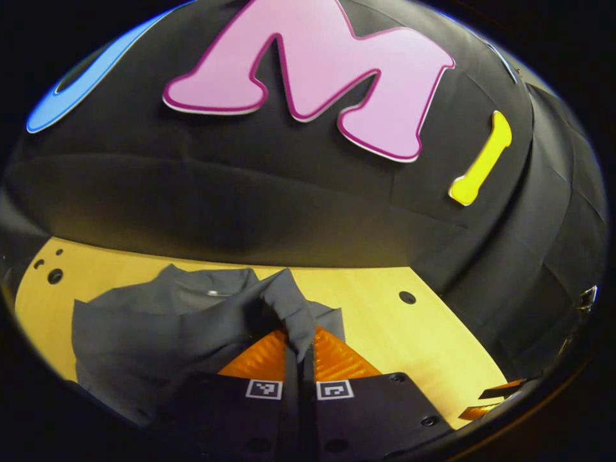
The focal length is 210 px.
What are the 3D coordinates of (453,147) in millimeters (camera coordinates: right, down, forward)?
(240, -158, 249)

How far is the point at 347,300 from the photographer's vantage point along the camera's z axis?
0.389m

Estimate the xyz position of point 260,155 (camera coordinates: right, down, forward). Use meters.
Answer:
(-0.055, -0.101, 0.223)

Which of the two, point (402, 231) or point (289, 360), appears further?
point (402, 231)

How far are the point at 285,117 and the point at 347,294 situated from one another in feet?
1.237

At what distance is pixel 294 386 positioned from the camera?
0.214 feet

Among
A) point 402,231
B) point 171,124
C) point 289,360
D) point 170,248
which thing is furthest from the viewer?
point 402,231

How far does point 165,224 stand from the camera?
266mm

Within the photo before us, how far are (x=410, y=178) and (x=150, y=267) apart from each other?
49.7cm

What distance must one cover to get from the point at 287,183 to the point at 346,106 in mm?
135

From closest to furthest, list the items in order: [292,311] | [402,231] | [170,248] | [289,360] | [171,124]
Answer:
[289,360]
[292,311]
[171,124]
[170,248]
[402,231]

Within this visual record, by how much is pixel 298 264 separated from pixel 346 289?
0.121 m

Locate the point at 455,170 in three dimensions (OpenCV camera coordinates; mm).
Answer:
(268, -126, 287)

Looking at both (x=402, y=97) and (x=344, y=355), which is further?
(x=402, y=97)

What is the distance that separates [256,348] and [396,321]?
14.17 inches

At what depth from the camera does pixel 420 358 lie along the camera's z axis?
26.7 centimetres

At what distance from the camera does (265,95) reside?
6.60 inches

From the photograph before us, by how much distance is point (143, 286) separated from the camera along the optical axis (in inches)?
10.02

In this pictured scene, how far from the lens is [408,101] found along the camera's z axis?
0.190 meters

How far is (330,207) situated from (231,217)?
145 millimetres

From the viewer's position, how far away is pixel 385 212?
332 millimetres

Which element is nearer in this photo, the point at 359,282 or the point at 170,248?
the point at 170,248

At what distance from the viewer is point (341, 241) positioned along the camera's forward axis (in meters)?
0.371
